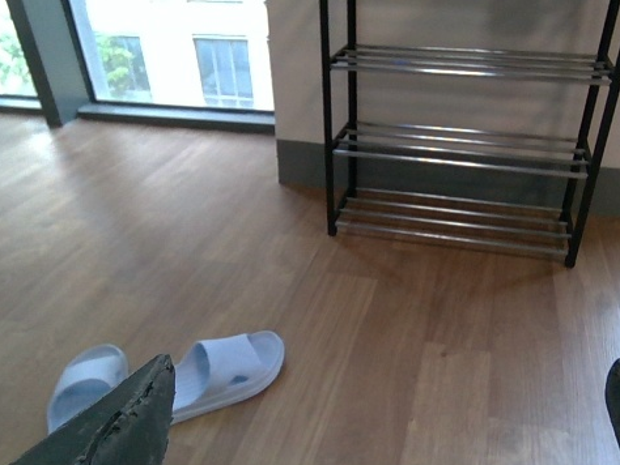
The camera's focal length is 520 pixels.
Ranking the slides at (228, 372) and pixel (73, 73) by distance from the camera, which comes out farther?
pixel (73, 73)
Ranking pixel (77, 461) and pixel (29, 165) by distance from the camera, which comes out farther?
pixel (29, 165)
Ranking pixel (472, 323) and pixel (573, 137) by distance from the camera, which comes out farther?
pixel (573, 137)
Ranking pixel (114, 93) and pixel (357, 109) by distance from the camera, which comes out farther?
pixel (114, 93)
How far is pixel (573, 137) to the slides at (228, 372) in inches?
32.0
I'm wondering how far pixel (77, 461) is from pixel (472, 323). Answer in inches.
32.4
